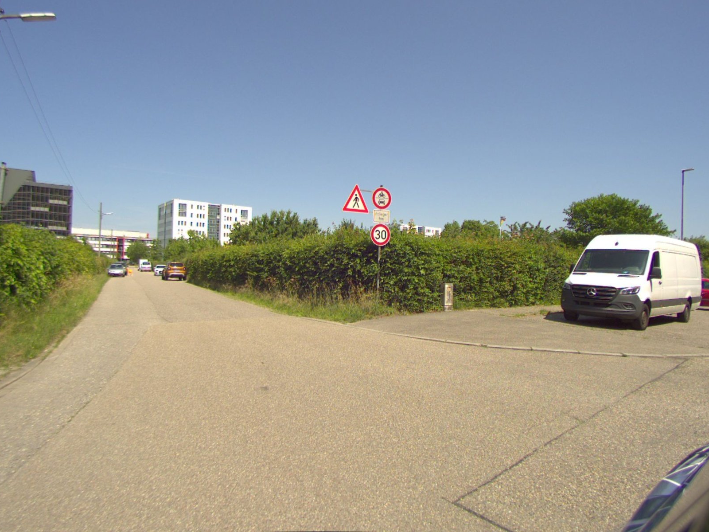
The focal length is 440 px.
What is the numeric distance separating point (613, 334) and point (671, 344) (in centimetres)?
109

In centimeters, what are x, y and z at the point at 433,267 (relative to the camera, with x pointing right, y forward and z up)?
(236, 1344, -5)

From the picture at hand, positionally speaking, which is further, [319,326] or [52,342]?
[319,326]

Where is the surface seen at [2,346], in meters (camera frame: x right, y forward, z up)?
(-5.15, 6.11, -1.14)

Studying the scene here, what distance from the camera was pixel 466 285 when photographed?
14709mm

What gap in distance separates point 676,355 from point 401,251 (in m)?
6.45

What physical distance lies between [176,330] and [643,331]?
35.9 feet

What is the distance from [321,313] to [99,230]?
46.4m

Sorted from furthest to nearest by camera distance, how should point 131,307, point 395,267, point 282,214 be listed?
point 282,214 > point 131,307 > point 395,267

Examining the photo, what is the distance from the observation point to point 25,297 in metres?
8.79

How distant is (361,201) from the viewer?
1205 centimetres

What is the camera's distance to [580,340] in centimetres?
900

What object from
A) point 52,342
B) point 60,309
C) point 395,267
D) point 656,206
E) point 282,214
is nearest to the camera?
point 52,342

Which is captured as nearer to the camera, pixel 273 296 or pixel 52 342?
pixel 52 342

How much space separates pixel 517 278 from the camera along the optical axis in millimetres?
16318

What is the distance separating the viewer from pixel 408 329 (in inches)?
381

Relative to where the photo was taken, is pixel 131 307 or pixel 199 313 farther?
pixel 131 307

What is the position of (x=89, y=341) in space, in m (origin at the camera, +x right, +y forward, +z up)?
(-4.70, 7.49, -1.29)

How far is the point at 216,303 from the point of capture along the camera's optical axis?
16.0 metres

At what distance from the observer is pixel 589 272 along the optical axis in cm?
1272

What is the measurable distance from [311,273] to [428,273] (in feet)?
12.4

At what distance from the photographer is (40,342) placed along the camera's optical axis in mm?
6851

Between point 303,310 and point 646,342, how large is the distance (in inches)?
329
